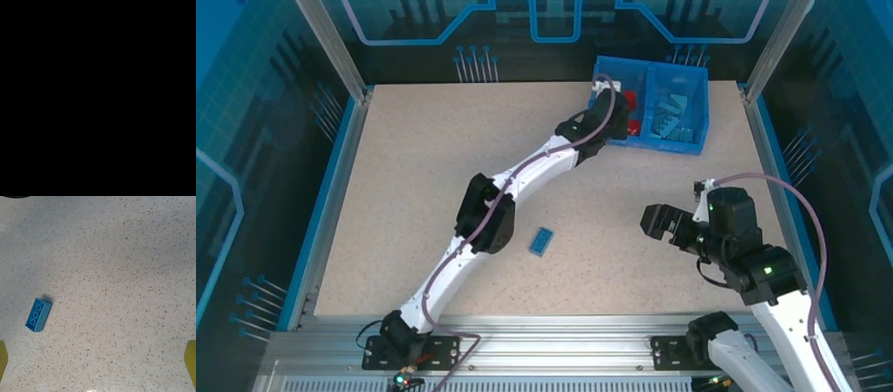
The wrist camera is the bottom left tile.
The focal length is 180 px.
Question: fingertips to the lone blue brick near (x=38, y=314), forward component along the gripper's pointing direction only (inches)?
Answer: Estimated 9.2 inches.

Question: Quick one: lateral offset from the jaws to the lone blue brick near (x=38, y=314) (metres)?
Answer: For the lone blue brick near (x=38, y=314): 0.113 metres left.

